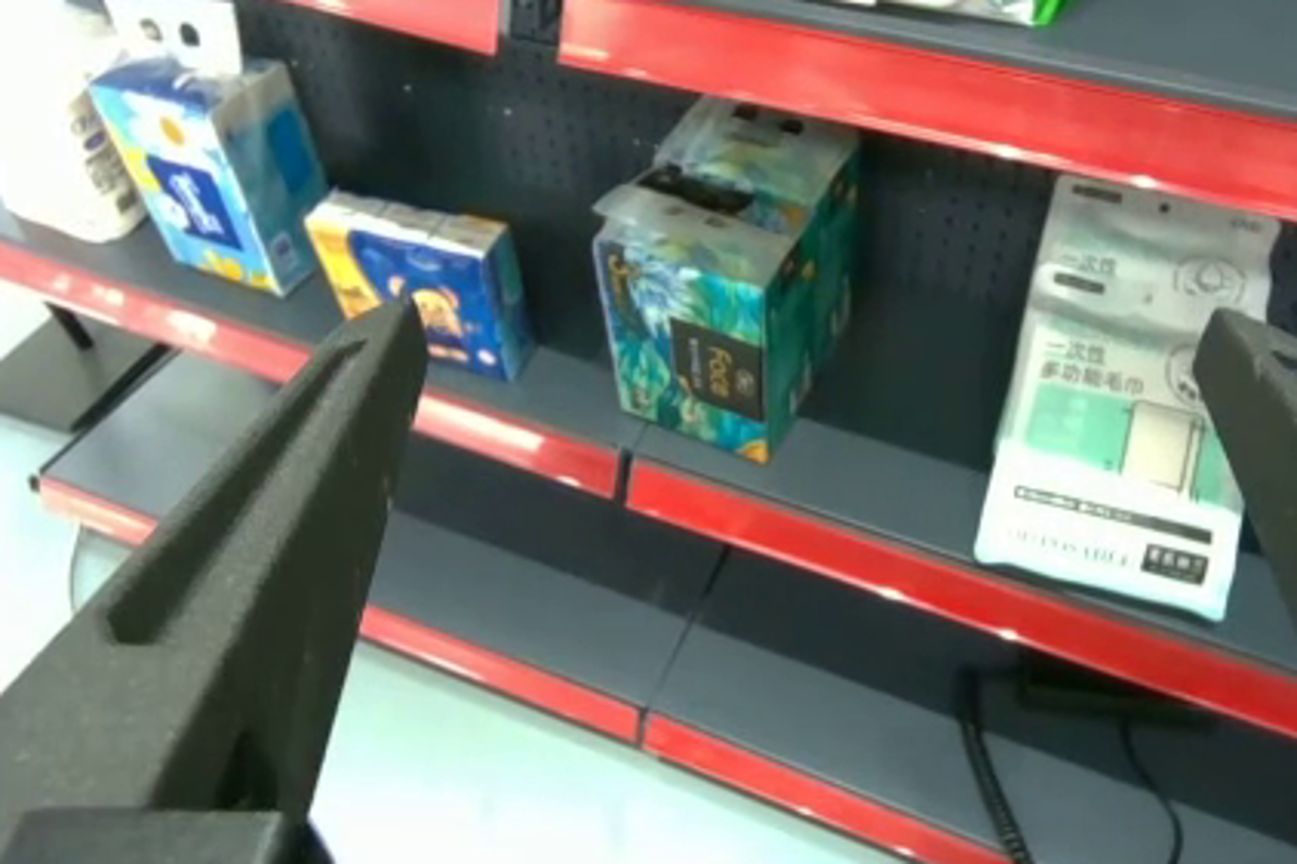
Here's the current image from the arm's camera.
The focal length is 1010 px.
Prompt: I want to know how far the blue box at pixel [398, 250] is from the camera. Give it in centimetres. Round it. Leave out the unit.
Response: 74

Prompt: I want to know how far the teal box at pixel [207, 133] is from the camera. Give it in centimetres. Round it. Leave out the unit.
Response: 76

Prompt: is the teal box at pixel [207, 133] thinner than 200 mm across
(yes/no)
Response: Yes

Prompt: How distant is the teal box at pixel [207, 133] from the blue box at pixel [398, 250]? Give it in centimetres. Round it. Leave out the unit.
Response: 18

